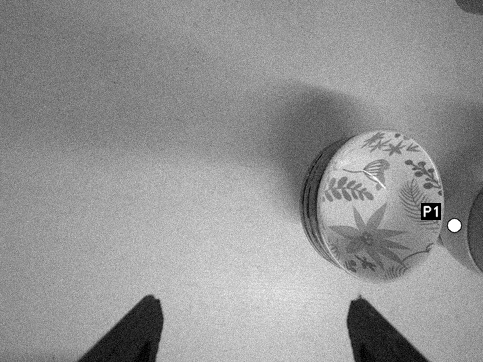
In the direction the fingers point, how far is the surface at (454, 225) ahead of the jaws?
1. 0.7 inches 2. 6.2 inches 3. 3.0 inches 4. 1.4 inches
2. 6.2 inches

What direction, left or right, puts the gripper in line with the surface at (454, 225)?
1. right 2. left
1. right

